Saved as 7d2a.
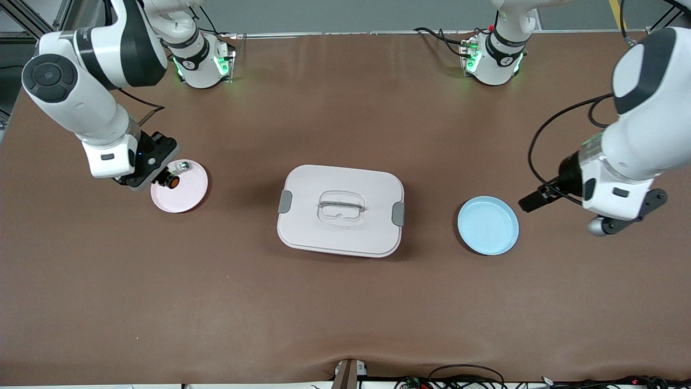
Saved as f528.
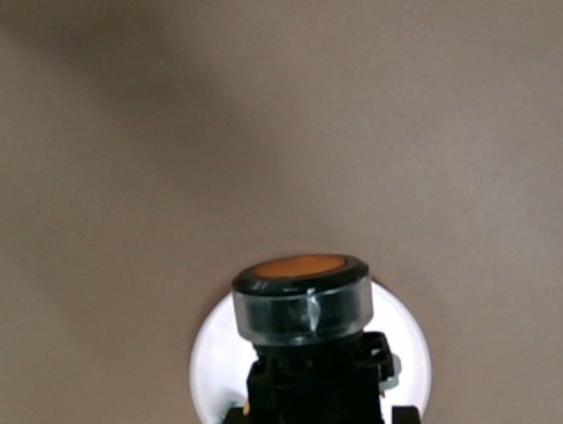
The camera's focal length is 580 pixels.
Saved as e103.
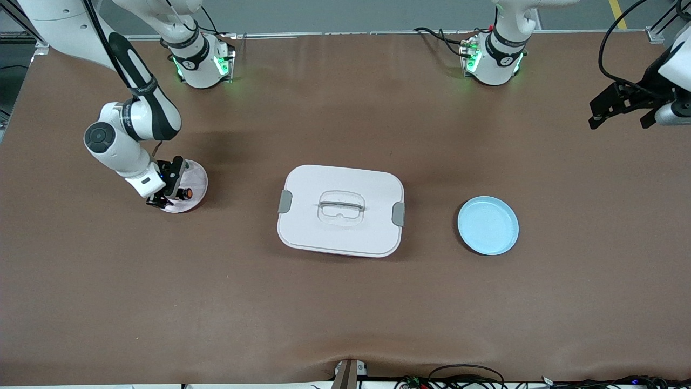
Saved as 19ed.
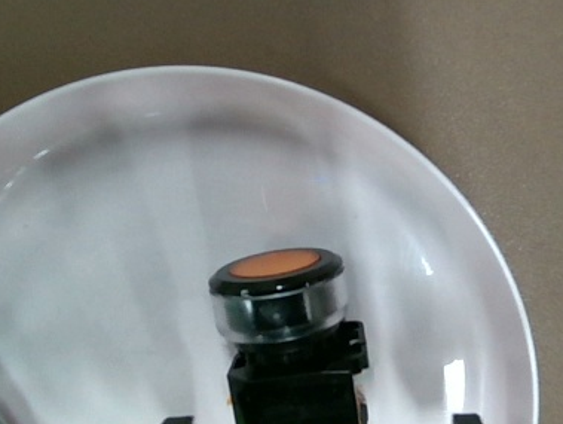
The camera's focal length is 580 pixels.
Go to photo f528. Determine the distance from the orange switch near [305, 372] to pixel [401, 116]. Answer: around 0.311 meters
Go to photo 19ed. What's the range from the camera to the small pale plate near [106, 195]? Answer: around 0.169 meters
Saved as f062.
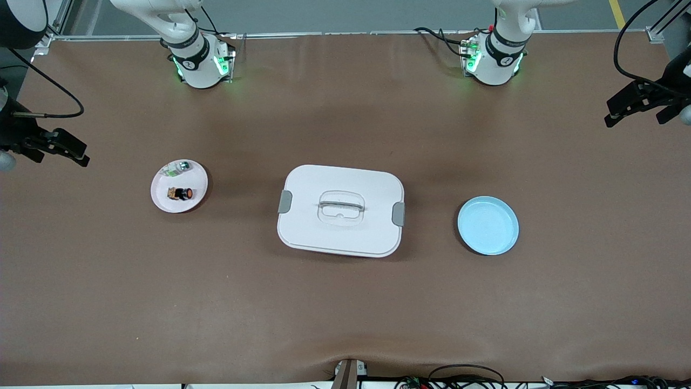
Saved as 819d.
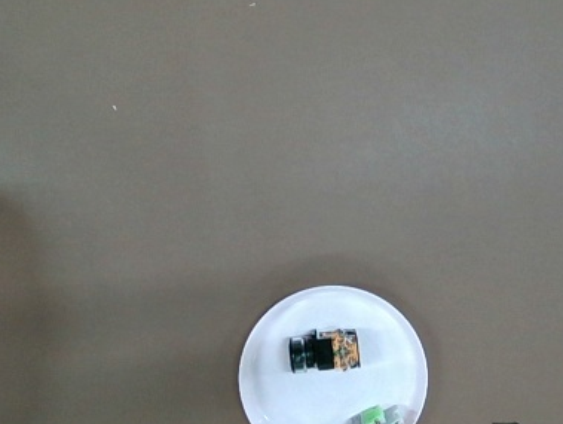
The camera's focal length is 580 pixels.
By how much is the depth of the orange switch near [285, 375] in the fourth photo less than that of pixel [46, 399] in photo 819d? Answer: 0.463 meters
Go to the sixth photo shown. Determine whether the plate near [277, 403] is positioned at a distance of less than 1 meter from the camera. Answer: yes
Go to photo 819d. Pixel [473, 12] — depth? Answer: around 0.547 meters
